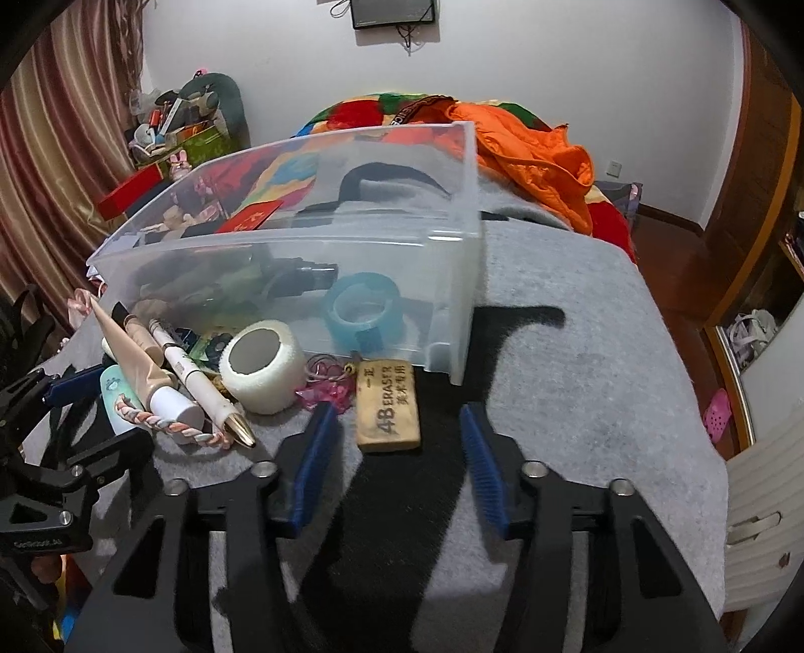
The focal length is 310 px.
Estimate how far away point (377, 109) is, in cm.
68.1
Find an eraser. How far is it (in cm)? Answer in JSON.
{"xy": [388, 410], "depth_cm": 12.0}
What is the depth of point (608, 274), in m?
0.182
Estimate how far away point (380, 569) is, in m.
0.086
